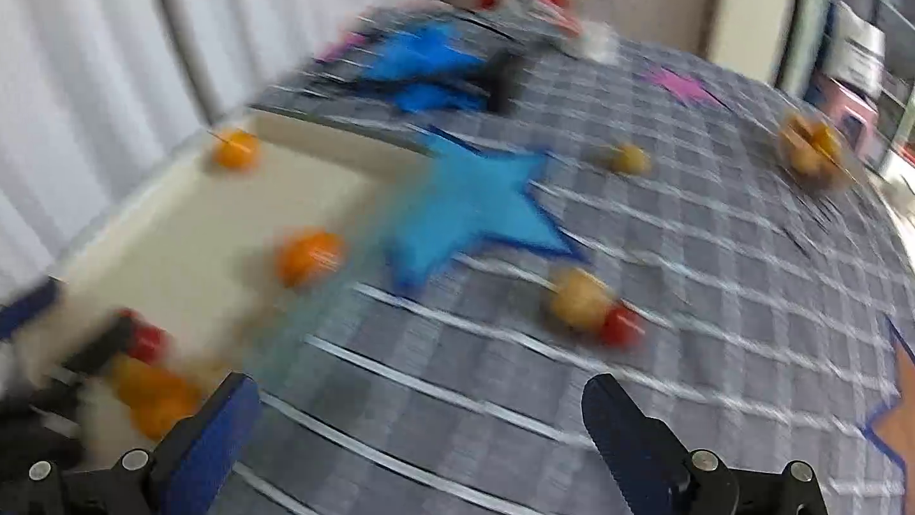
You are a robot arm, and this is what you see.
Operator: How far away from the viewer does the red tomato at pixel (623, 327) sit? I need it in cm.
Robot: about 16.4 centimetres
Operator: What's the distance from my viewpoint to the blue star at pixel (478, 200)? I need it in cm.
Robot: about 24.8 centimetres
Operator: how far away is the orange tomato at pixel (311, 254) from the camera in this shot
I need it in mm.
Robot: about 185 millimetres
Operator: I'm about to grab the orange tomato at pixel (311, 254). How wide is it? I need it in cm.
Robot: about 2.4 centimetres
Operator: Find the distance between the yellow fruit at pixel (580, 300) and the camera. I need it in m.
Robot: about 0.170 metres
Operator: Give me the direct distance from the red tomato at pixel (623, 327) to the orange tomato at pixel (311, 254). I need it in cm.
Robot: about 15.3 centimetres
